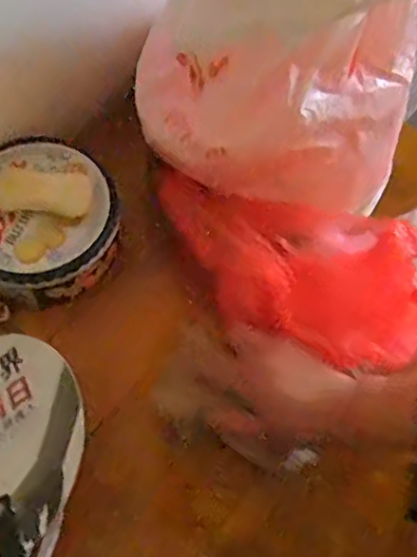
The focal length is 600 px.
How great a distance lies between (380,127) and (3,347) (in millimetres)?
372

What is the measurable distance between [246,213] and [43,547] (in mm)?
304

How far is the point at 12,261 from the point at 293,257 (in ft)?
0.791

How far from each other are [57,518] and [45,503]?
15mm

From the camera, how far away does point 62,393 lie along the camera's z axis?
0.473 metres

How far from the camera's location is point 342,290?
49.7cm

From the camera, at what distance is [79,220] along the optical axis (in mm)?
520

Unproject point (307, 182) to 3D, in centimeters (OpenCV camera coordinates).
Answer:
(8.5, -8.3, 50.8)

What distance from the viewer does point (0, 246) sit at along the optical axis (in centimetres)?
51.1

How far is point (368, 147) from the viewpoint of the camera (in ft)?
1.676

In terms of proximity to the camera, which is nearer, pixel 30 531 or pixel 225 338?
pixel 30 531

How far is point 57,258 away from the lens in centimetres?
51.1

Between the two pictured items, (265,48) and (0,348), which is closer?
(265,48)

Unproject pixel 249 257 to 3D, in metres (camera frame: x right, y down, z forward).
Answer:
(0.036, -0.019, 0.529)

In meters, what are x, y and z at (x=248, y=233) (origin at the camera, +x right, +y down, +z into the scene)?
(0.035, -0.040, 0.529)

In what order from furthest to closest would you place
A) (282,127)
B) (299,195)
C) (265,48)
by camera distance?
(299,195), (282,127), (265,48)

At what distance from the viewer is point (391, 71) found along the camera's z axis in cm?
48.9

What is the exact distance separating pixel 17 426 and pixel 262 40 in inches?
13.63

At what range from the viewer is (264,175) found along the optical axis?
0.502 m

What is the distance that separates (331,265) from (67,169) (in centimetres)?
25.1

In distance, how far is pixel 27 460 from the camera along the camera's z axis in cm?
45.9

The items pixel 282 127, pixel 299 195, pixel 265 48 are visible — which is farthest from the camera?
pixel 299 195

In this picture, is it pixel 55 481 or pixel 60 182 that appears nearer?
pixel 55 481
